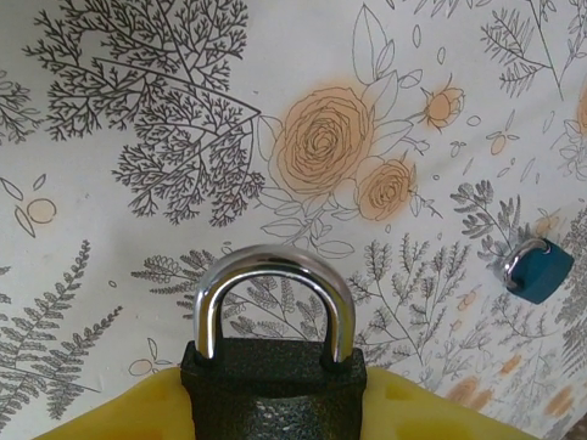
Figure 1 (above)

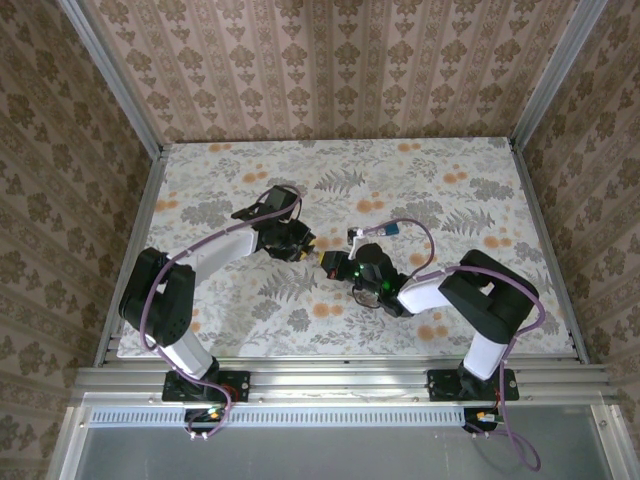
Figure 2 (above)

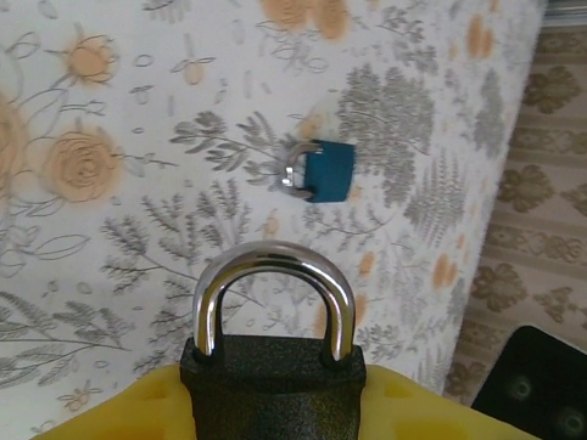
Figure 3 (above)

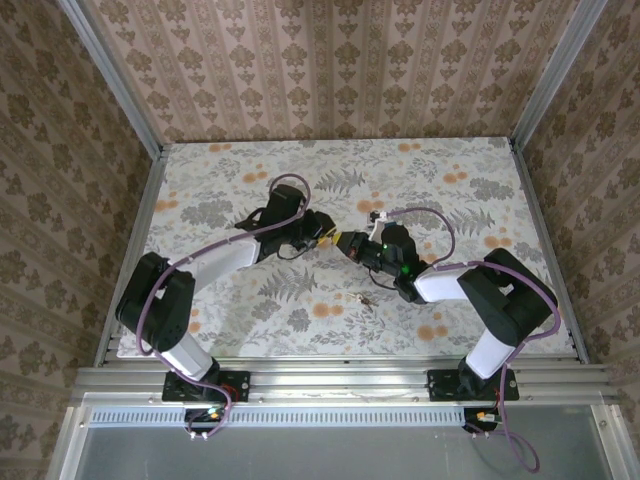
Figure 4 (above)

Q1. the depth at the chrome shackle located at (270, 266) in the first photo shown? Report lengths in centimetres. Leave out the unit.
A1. 8.0

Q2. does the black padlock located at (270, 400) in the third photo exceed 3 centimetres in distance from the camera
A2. Yes.

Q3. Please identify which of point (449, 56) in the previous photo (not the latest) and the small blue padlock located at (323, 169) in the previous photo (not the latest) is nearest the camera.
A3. small blue padlock located at (323, 169) in the previous photo (not the latest)

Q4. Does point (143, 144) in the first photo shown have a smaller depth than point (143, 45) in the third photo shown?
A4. Yes.

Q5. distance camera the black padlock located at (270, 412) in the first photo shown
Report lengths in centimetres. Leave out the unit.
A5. 8.1

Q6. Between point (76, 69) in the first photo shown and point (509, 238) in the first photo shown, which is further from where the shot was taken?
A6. point (509, 238) in the first photo shown

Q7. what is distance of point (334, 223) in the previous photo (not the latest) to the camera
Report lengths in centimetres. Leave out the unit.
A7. 32.5

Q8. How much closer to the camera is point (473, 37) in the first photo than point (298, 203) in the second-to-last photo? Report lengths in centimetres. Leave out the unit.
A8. 11.1

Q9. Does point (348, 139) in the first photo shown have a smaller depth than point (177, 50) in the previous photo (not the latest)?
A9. Yes.

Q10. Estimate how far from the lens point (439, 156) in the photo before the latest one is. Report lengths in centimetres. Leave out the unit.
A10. 44.8

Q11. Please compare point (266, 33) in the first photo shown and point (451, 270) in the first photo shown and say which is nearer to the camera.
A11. point (266, 33) in the first photo shown

